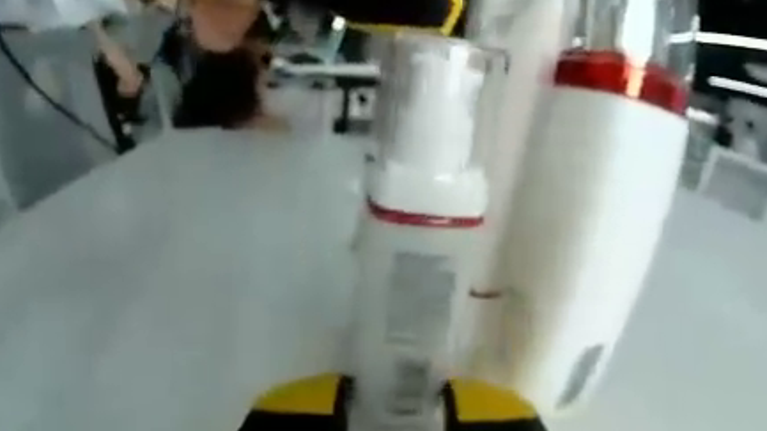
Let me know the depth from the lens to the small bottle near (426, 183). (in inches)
3.1
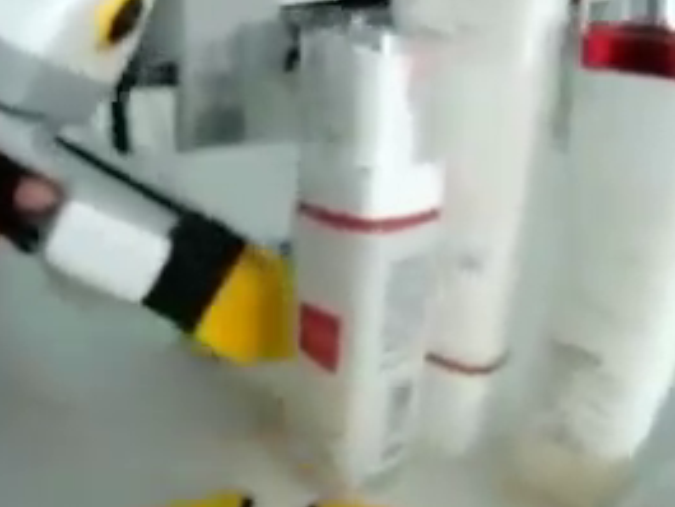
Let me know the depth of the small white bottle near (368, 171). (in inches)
4.4
